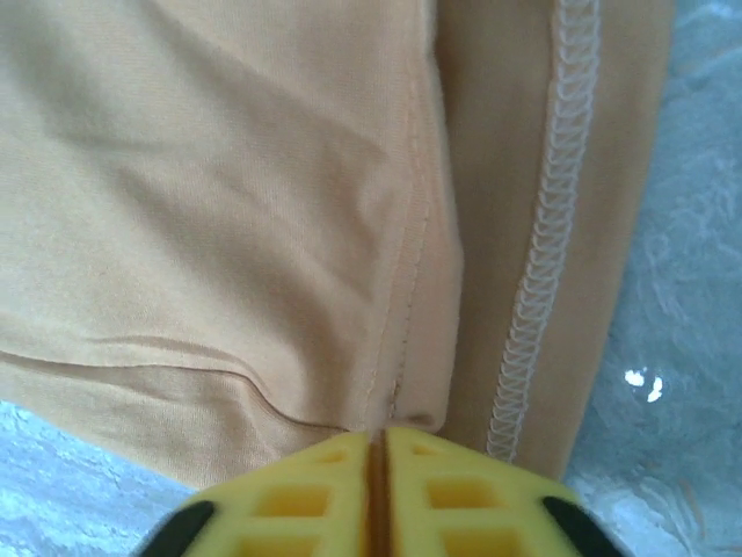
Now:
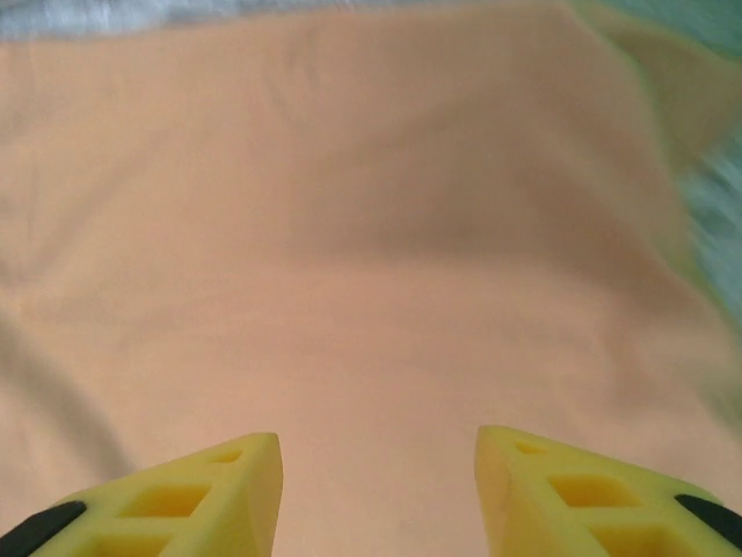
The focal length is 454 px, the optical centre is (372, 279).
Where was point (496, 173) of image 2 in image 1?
out of view
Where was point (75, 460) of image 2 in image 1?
out of view
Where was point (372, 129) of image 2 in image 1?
out of view
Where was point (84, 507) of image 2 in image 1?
on the gripper
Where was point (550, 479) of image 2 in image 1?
on the gripper
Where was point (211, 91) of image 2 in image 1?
out of view
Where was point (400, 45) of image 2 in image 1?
out of view
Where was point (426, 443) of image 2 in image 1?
out of view
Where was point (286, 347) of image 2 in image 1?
out of view
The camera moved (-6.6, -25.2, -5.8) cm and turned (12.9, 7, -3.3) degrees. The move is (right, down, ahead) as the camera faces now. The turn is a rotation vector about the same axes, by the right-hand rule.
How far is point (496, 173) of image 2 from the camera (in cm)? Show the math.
Match in image 1: out of view, so can't triangulate
Depth ≈ 14.5 cm
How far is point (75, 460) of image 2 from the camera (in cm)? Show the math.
Match in image 1: out of view, so can't triangulate
Depth ≈ 17.4 cm
